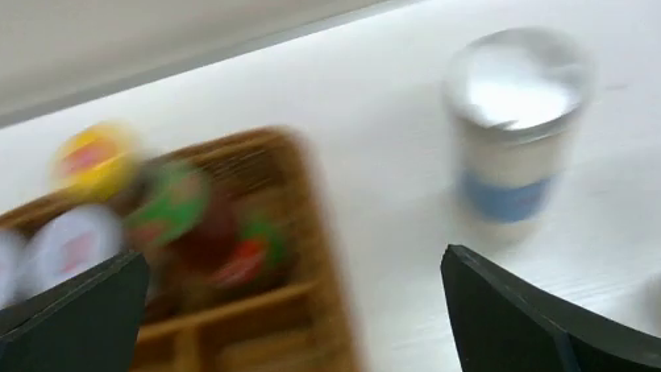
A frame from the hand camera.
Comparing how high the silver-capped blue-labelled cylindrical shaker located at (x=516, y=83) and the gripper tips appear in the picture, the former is higher.
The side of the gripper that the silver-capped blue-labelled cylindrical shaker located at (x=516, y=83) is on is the right.
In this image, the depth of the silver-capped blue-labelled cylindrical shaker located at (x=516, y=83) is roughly 24.1 cm.
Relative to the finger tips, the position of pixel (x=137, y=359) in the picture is lower.
